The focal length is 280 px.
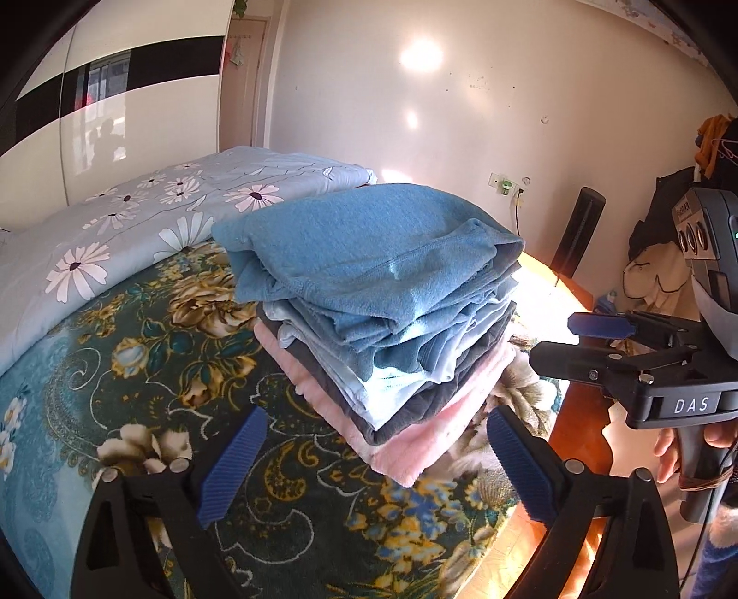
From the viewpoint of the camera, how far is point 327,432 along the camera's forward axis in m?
0.279

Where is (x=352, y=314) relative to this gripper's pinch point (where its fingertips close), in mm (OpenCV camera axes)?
(-12, -41, 27)

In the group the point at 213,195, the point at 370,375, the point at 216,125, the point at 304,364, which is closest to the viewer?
the point at 370,375

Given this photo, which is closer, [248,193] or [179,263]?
[179,263]

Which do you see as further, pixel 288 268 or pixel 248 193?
pixel 248 193

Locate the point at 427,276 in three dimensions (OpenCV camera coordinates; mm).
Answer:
(33, -30, 171)

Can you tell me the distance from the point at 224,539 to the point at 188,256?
51.9 centimetres

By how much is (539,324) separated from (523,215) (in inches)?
52.67

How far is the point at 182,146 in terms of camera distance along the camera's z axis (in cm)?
116.7

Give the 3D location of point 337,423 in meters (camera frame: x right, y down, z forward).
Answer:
(-0.033, 0.090, 0.247)

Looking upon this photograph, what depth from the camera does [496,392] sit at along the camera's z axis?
346 mm

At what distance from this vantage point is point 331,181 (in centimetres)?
73.2

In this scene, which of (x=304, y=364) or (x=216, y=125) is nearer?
(x=304, y=364)

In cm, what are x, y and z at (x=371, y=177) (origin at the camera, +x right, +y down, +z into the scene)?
(-0.9, -49.8, 86.5)

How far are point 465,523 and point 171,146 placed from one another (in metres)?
2.017

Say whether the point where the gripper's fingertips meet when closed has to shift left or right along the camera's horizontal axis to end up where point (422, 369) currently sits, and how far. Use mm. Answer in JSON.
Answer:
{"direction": "right", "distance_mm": 32}

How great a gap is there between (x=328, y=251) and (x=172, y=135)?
180.3 centimetres

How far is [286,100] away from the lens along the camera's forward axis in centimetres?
221.5

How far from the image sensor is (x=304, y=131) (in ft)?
7.501

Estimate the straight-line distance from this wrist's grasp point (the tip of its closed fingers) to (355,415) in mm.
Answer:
84

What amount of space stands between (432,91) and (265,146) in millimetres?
2226

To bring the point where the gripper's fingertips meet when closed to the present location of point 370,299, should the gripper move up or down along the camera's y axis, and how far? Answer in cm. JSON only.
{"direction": "up", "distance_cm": 4.9}

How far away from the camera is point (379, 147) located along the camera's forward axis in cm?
188.6

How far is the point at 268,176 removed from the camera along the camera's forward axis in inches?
26.92

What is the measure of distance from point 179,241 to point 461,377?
572 millimetres

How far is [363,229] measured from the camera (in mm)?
213

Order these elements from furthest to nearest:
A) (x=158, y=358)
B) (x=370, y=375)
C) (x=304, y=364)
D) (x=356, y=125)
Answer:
(x=356, y=125) > (x=158, y=358) > (x=304, y=364) > (x=370, y=375)
